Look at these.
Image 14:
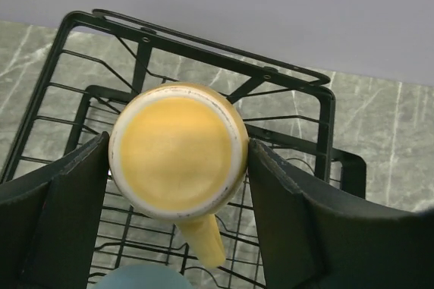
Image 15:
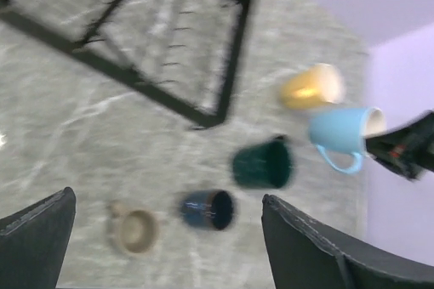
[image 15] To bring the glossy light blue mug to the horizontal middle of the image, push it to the left.
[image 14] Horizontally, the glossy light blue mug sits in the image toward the left.
